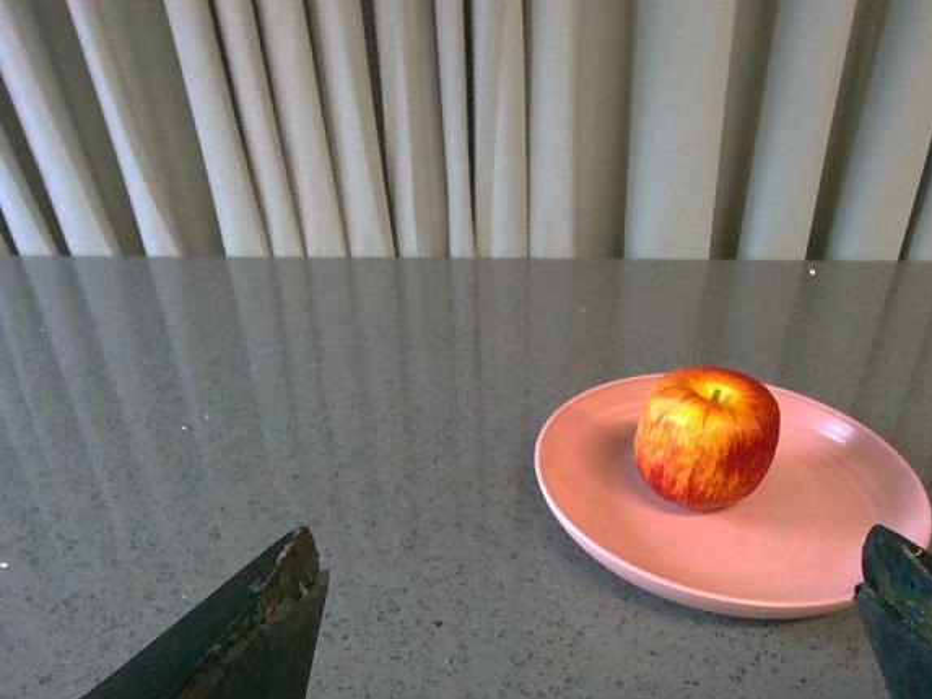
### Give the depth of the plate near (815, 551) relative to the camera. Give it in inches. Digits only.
12.3

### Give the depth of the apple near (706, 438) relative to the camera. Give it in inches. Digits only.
11.9

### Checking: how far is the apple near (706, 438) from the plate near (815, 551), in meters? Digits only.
0.080

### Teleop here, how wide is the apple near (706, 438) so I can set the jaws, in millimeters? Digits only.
65

